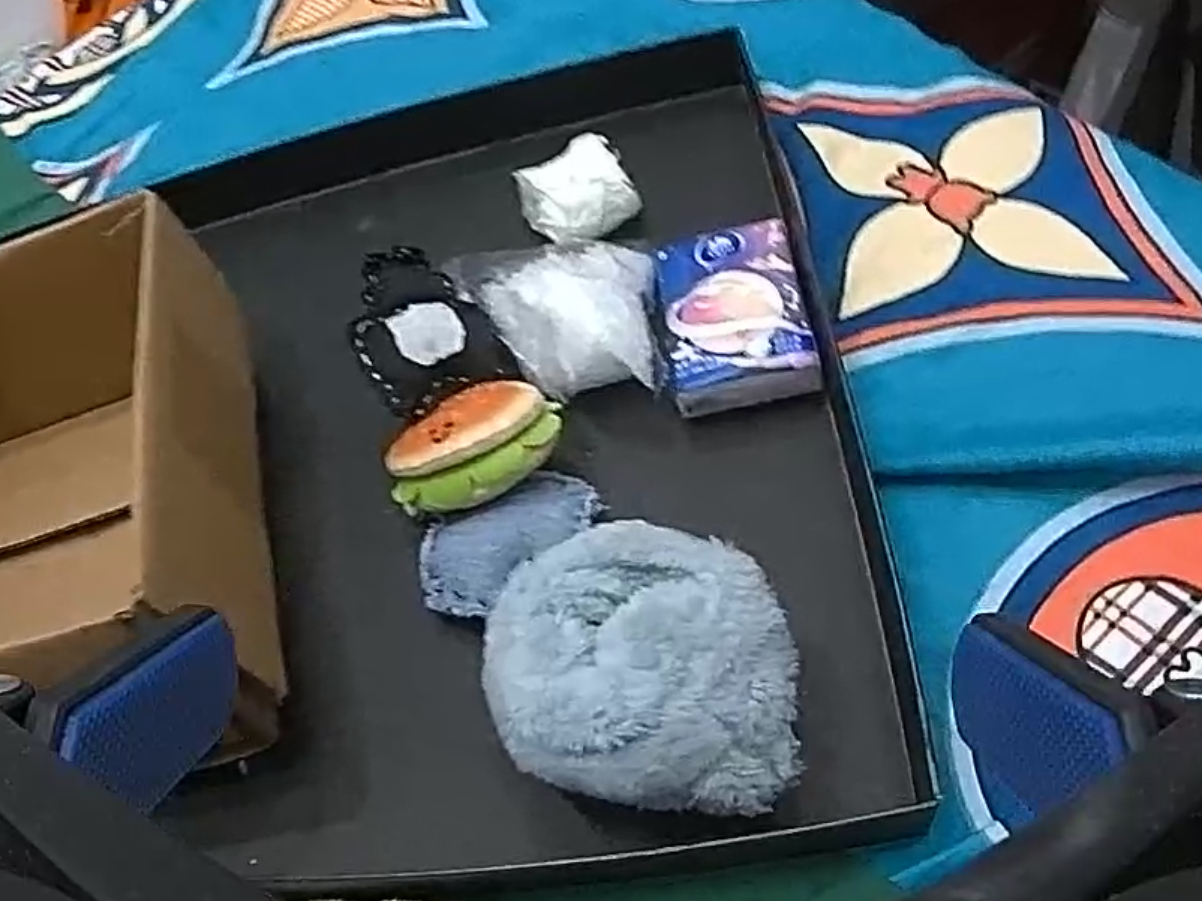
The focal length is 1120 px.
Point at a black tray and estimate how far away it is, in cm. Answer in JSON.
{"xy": [388, 784], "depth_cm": 33.8}
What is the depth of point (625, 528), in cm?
31.6
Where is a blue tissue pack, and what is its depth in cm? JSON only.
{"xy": [738, 338], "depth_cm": 39.6}
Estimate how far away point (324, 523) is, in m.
0.414
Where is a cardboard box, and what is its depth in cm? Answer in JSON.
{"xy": [38, 438], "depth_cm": 46.6}
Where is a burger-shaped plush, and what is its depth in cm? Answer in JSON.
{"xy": [480, 438], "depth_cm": 36.7}
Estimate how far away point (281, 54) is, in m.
0.674
